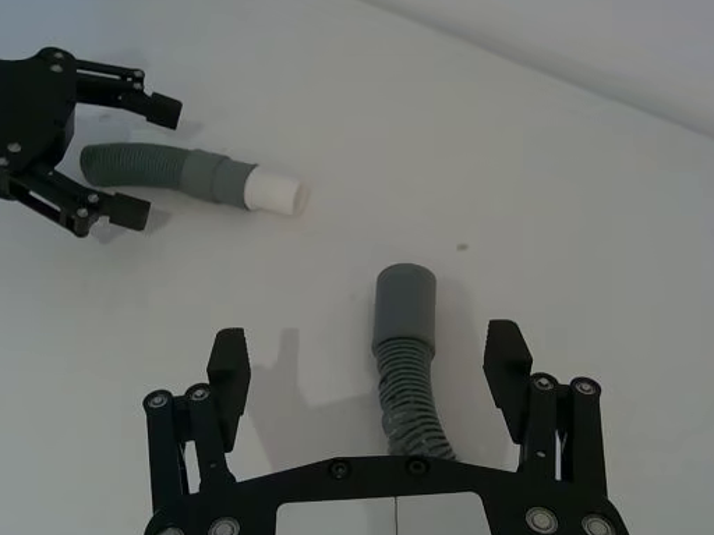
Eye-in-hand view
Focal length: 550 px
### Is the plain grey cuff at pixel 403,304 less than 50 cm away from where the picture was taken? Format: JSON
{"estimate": true}

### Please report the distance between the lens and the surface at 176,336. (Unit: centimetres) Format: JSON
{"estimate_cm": 25.1}

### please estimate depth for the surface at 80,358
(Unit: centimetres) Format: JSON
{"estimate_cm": 24.8}

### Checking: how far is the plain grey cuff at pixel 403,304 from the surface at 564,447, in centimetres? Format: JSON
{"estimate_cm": 9.3}

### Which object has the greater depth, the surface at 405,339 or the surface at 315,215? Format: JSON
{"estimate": "surface at 315,215"}

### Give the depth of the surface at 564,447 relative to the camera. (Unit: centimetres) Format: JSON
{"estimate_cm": 13.9}

